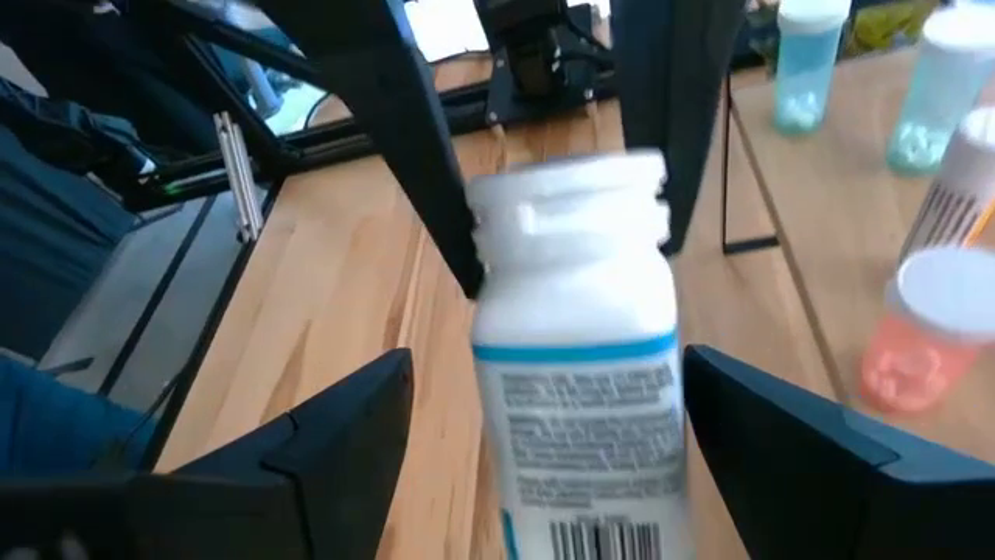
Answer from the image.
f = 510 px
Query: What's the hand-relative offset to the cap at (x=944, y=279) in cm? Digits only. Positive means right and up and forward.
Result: 10, 1, 2
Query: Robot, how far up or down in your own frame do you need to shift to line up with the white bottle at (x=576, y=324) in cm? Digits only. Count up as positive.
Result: 2
